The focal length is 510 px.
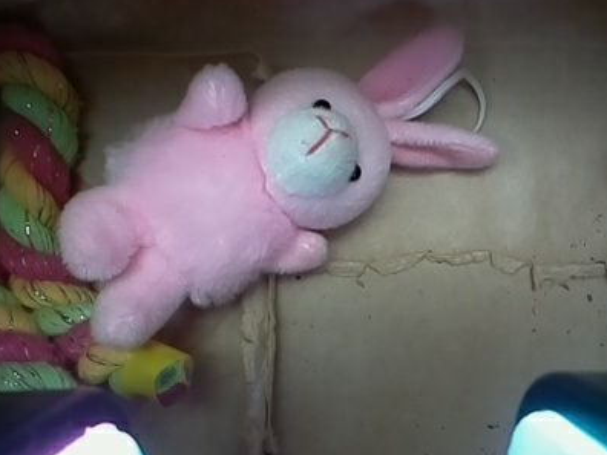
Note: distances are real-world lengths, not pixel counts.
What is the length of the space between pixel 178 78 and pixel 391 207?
2.68 inches

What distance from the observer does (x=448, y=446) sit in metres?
0.134

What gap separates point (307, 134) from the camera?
0.366 ft

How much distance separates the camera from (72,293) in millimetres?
126

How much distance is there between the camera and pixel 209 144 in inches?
4.51

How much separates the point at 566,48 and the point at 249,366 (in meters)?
0.125

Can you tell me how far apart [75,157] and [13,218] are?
0.90 inches

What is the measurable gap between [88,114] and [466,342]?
121 millimetres

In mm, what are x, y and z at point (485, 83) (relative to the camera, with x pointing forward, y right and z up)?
(141, 51, 40)

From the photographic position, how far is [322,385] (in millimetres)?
137

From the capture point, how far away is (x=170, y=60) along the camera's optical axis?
0.139 m

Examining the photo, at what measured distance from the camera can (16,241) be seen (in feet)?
0.416

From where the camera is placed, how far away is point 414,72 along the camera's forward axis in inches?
5.12

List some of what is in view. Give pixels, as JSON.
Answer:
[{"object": "pink plush bunny", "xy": [236, 201]}]

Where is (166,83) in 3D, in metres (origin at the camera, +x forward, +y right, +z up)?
(0.139, -0.037, 0.039)
